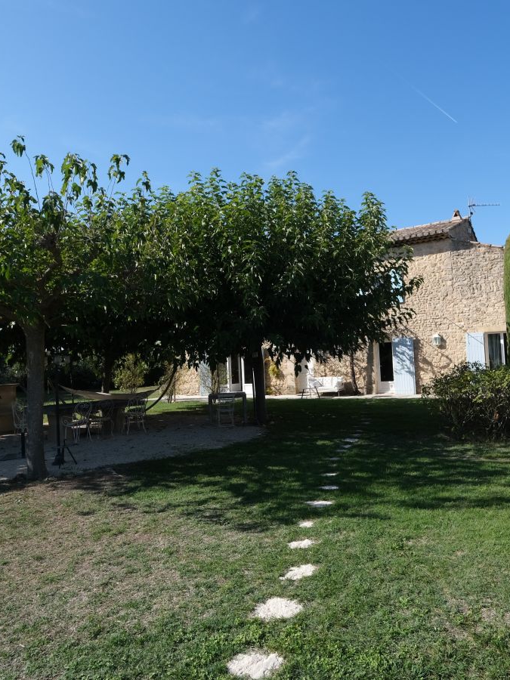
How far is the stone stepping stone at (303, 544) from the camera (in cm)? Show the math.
Edges: (288, 547), (315, 542)
True size ≈ 20.6 cm
Apparent size = sqrt((315 - 288)^2 + (547 - 542)^2) = 27 px
Focal length ≈ 540 px
Distance from the camera = focal length * true size / apparent size = 540 * 20.6 / 27 = 412.0 cm
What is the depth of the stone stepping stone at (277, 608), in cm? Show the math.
Edges: (253, 611), (302, 607)
True size ≈ 27.6 cm
Apparent size = sqrt((302 - 253)^2 + (611 - 607)^2) = 49 px
Distance from the camera = focal length * true size / apparent size = 540 * 27.6 / 49 = 304.2 cm
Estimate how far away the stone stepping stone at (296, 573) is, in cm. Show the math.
Edges: (280, 577), (317, 568)
True size ≈ 24.8 cm
Apparent size = sqrt((317 - 280)^2 + (577 - 568)^2) = 38 px
Distance from the camera = focal length * true size / apparent size = 540 * 24.8 / 38 = 352.4 cm
